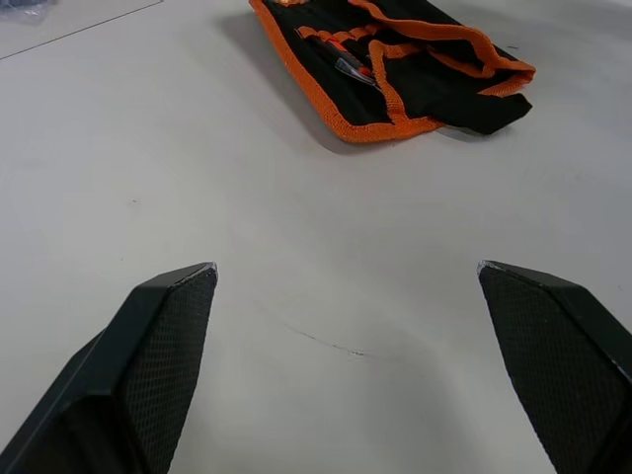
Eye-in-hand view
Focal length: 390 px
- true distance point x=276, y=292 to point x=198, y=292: 6.4 cm
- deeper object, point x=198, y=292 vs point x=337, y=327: Point x=337, y=327
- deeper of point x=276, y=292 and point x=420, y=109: Point x=420, y=109
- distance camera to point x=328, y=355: 13.7 cm
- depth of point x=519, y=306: 8.3 cm
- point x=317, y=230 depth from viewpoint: 17.2 cm
